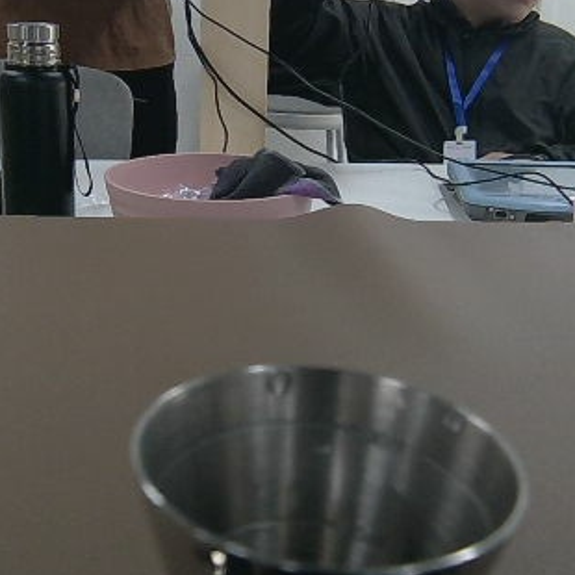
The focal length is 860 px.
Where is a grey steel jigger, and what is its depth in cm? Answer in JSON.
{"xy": [336, 507], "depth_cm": 22.1}
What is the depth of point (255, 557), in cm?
16.2
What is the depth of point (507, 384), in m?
0.38
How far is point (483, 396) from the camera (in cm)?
37.2
